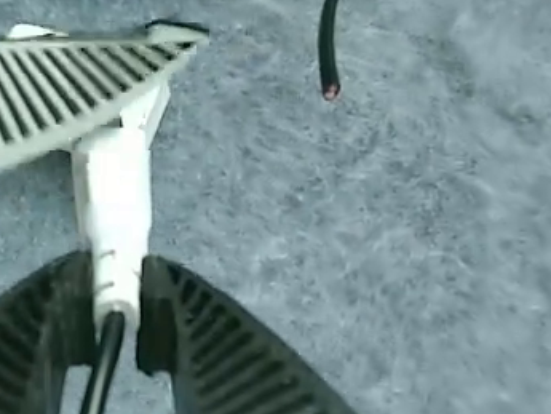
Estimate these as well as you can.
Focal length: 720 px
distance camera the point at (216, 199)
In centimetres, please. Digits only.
23.0
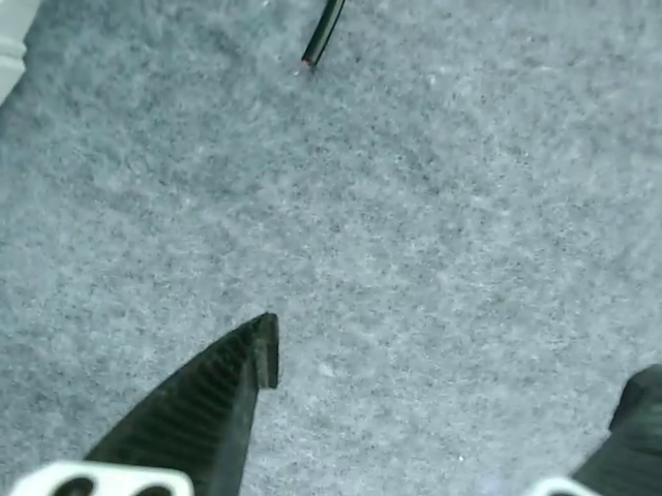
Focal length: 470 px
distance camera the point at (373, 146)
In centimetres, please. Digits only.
15.7
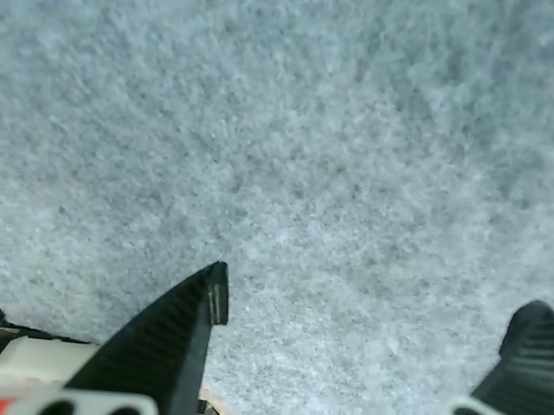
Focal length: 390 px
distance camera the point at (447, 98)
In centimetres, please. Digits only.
10.9
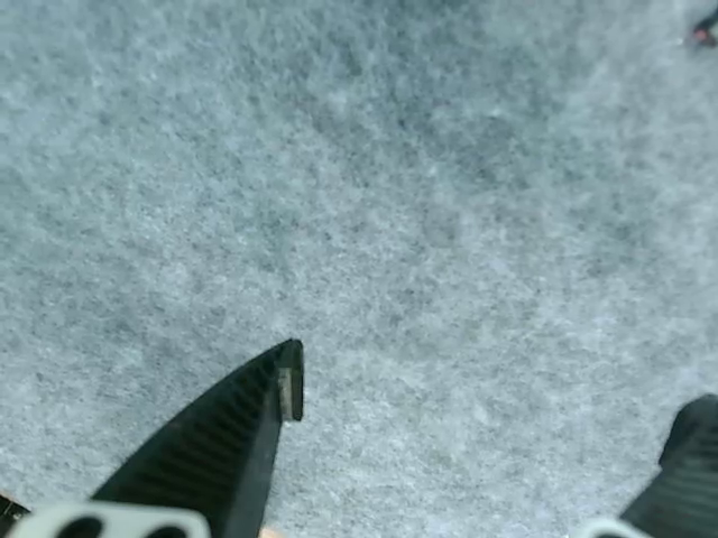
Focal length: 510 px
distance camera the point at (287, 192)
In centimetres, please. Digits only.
12.9
